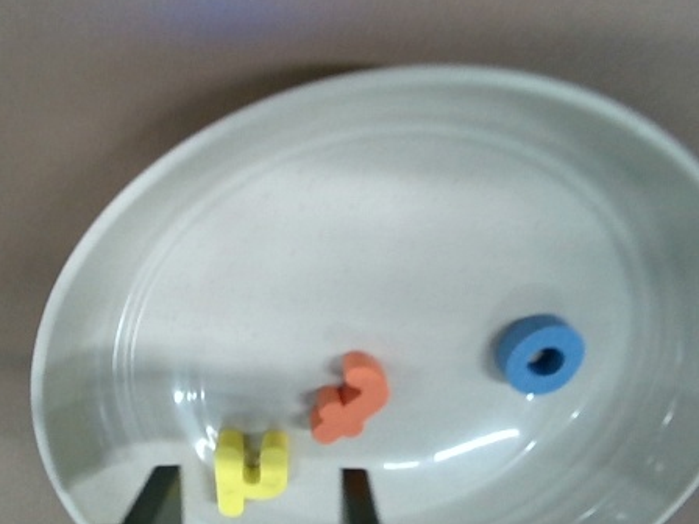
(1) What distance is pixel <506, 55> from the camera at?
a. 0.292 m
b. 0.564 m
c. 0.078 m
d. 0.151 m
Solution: d
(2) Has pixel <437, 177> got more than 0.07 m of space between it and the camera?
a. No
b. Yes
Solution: b
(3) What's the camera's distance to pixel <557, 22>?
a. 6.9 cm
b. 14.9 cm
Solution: b
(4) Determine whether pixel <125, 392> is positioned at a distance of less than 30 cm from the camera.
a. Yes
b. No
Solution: a
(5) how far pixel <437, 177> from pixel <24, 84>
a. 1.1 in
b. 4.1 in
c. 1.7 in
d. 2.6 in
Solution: b
